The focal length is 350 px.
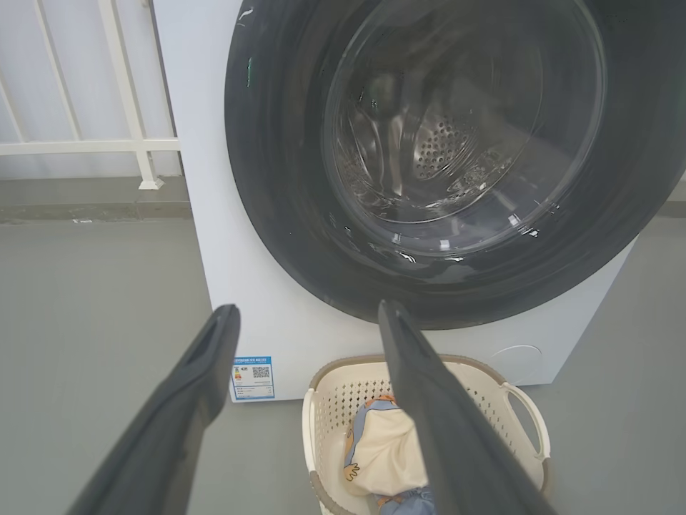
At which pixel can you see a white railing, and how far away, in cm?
(6, 147), 86.1 cm

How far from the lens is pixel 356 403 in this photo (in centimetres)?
55.0

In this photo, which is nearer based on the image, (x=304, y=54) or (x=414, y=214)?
(x=304, y=54)

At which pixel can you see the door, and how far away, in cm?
(277, 179), 34.6 cm

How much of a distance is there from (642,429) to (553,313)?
266 mm

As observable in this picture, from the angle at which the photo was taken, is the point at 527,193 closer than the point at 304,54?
No

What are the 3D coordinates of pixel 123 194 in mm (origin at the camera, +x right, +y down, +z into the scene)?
(-669, -193, 1027)

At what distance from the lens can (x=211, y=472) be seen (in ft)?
1.610

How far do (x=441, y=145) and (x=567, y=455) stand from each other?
0.511 metres

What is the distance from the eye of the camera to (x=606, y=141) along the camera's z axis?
384 millimetres

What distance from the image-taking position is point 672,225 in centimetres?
129.2

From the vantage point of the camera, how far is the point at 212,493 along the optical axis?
1.531 feet

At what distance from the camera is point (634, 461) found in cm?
55.4

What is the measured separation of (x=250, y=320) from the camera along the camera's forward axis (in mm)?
466

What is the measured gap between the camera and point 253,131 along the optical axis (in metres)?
0.311

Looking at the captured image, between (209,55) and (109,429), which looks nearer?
(209,55)

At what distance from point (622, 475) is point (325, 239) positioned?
0.576 metres

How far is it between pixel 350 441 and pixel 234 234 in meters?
0.353

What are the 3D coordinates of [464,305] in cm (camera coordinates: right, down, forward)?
(15.4, 6.0, 45.6)
